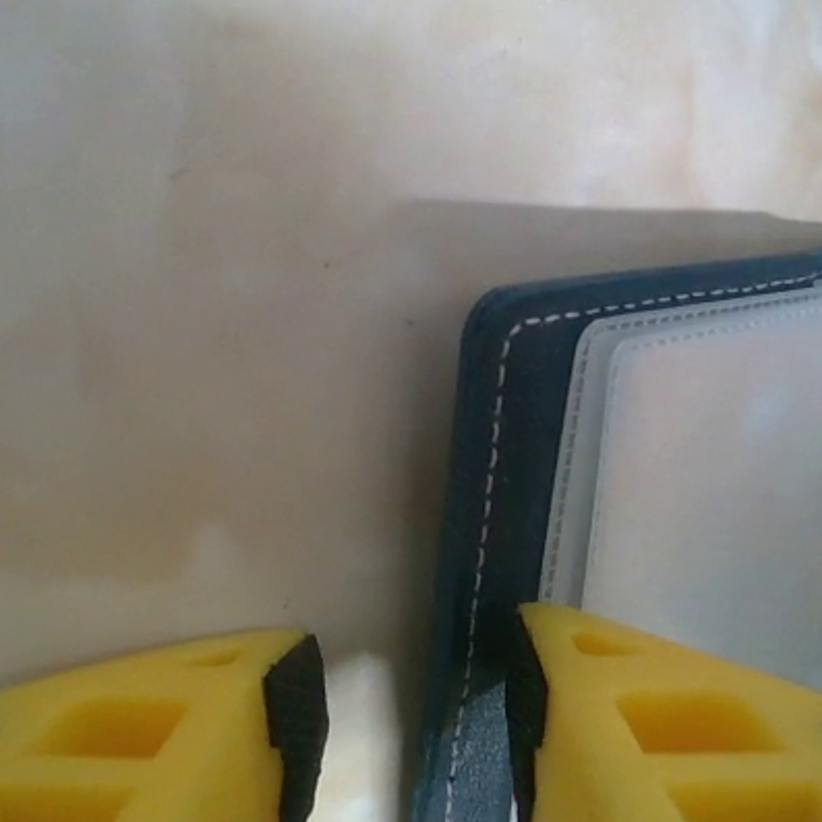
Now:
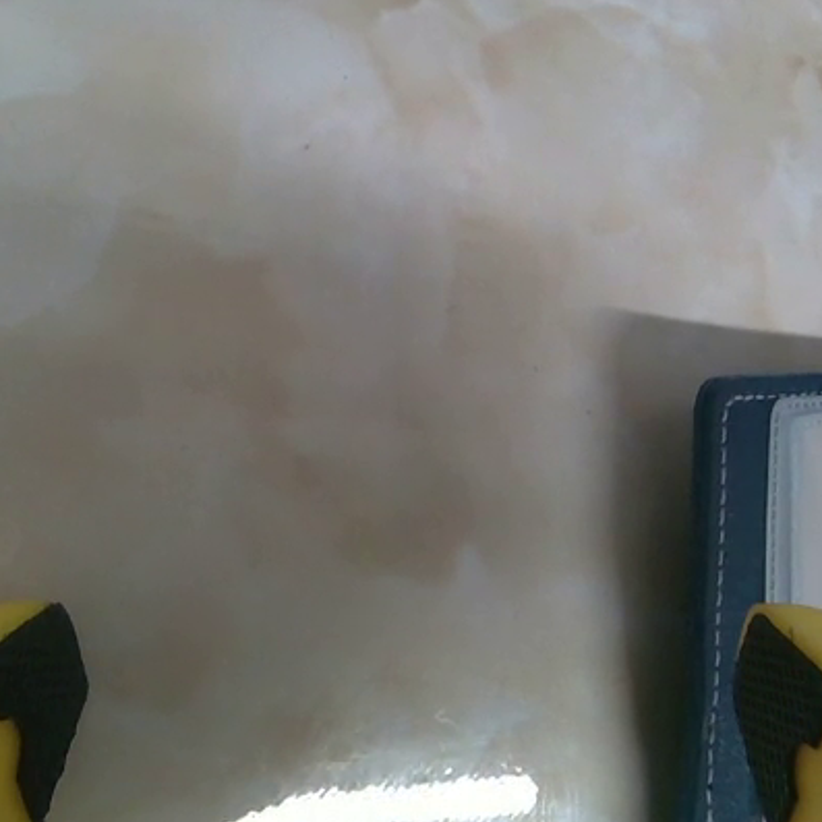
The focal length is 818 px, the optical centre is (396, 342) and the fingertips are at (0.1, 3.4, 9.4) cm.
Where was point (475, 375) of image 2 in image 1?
[217, 282]
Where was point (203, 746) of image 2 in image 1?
out of view
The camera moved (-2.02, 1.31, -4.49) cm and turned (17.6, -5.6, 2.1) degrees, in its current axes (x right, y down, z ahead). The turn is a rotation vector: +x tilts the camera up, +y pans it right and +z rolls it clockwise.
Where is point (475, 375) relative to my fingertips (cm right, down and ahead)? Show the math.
In image 1: (217, 282)
Lens distortion: small
Without the rotation = (217, 282) rotated by (-17.6, 5.6, -2.1) degrees = (299, 541)
Disparity in x = 299 - 475 = -176 px
Pixels from centre = 299 - 396 = -97 px
Depth = (focal length * move right - pixels from centre * move ahead) / disparity = (818 * (-2.02) - (-97) * (-4.49)) / (-176) = (-1652.36 - 435.53) / (-176) = -2087.89 / (-176) = 11.9 cm
Right of the camera = (x - centre x) * depth / focal length = (475 - 396) * 11.9 / 818 = 1.1 cm
Down from the camera = (y - centre y) * depth / focal length = (375 - 342) * 11.9 / 818 = 0.5 cm
From the fingertips = (right, down, depth) - fingertips = (1.1, 0.5, 11.9) - (0.1, 3.4, 9.4) = (1.0, -2.9, 2.5) cm
Between the fingers? no
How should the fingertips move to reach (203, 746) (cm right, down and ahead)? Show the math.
In image 1: out of view, so can't triangulate
Depth by eye ~ 10.1 cm
Right of the camera = (x - centre x) * depth / focal length = (203 - 396) * 10.1 / 818 = -2.4 cm
Down from the camera = (y - centre y) * depth / focal length = (746 - 342) * 10.1 / 818 = 5.0 cm
From the fingertips = (right, down, depth) - fingertips = (-2.4, 5.0, 10.1) - (0.1, 3.4, 9.4) = (-2.5, 1.6, 0.7) cm
Between the fingers? maybe
